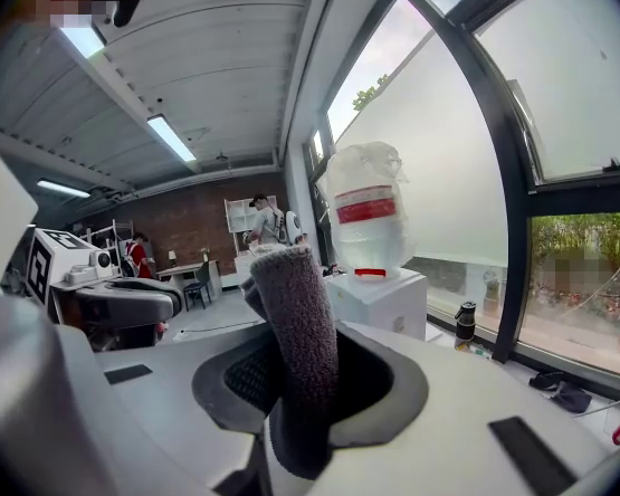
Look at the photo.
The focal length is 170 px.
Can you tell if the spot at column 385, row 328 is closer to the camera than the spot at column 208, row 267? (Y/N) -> Y
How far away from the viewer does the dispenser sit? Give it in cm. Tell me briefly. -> The dispenser appears at a camera distance of 48.6 cm.
